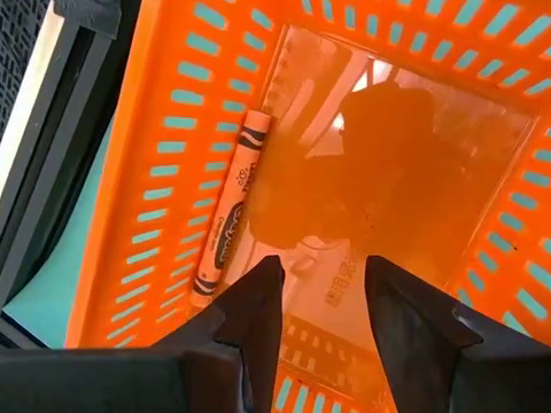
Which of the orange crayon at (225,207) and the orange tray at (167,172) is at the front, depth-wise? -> The orange tray.
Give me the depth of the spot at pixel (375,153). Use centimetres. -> 12.5 centimetres.
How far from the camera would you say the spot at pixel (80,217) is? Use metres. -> 0.167 metres.
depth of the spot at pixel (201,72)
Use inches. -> 4.0 inches.
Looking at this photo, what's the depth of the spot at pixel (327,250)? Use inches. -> 5.4 inches.
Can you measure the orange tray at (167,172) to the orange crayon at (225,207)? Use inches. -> 1.4 inches.
